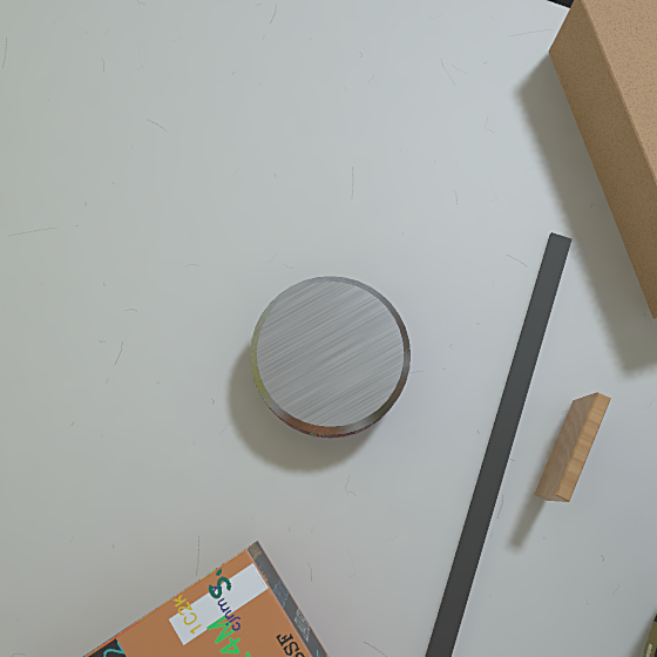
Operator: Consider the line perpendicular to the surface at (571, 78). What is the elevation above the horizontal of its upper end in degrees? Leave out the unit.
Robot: 0
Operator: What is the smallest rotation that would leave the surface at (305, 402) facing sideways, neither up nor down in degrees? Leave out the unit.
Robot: 90
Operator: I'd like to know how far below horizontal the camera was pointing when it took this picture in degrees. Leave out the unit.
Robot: 79
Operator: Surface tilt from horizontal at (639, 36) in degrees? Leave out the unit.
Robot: 0
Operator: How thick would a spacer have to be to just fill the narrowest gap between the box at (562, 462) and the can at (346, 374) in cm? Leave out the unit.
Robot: 9.0
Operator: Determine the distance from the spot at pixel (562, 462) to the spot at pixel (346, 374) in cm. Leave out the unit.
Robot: 12.0
